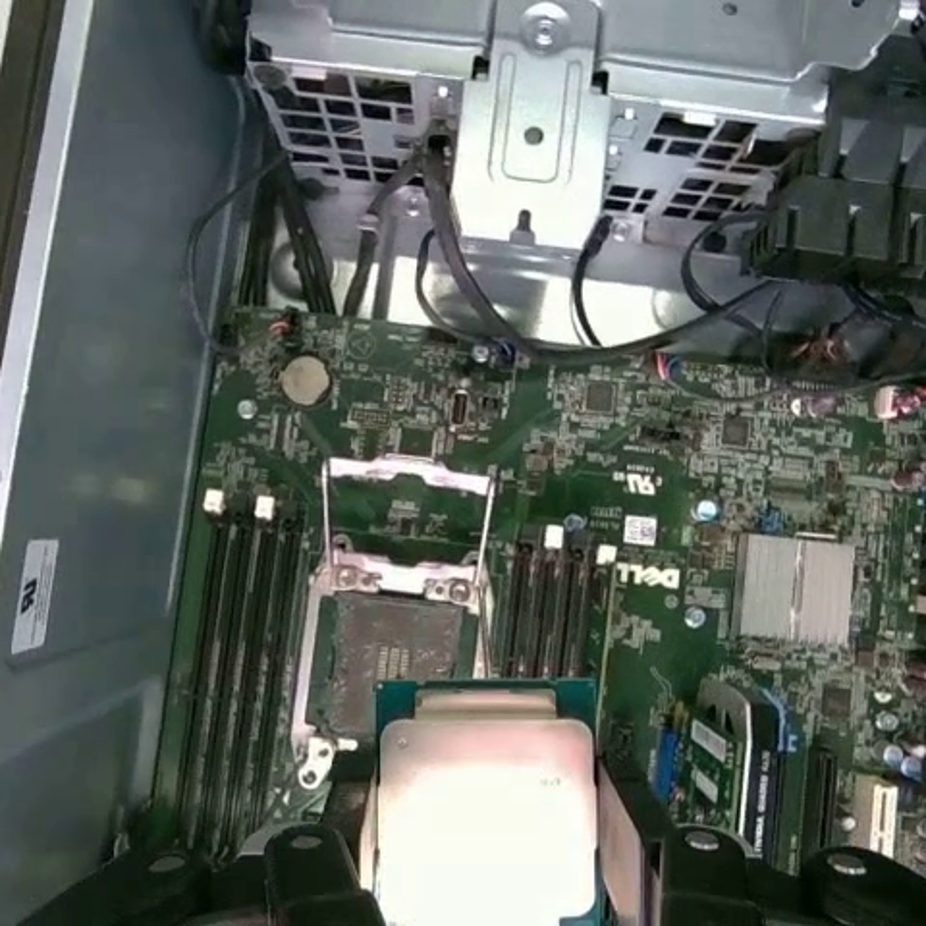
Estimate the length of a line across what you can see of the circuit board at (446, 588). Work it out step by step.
Real size ≈ 30.0 cm
Edge pixels: (184, 579), (910, 604)
Size in pixels = sqrt((910 - 184)^2 + (604 - 579)^2) = 726 px
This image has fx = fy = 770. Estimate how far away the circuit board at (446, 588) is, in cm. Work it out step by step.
Depth = focal length * real size / size in pixels = 770 * 30.0 / 726 = 31.8 cm
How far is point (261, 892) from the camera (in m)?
0.102
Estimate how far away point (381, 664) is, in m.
0.311
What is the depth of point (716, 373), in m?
0.322
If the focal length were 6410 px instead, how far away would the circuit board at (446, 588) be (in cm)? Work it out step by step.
Depth = focal length * real size / size in pixels = 6410 * 30.0 / 726 = 264.9 cm
